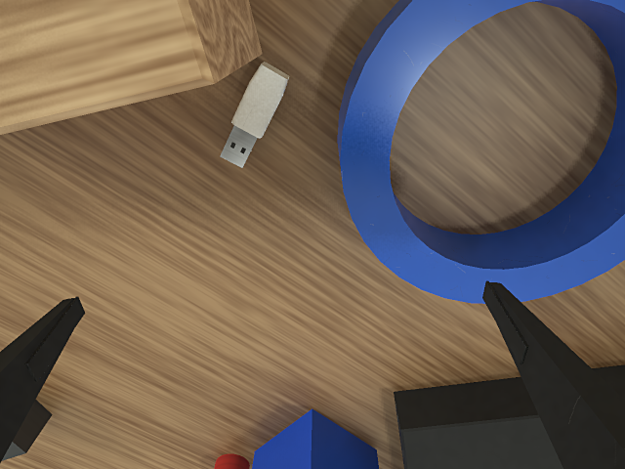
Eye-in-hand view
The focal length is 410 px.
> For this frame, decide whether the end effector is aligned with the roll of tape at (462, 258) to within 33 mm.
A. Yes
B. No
B. No
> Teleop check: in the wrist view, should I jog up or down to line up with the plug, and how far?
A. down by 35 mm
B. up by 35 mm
B. up by 35 mm
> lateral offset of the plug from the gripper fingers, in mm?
left by 9 mm
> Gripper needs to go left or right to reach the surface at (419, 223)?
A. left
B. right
B. right
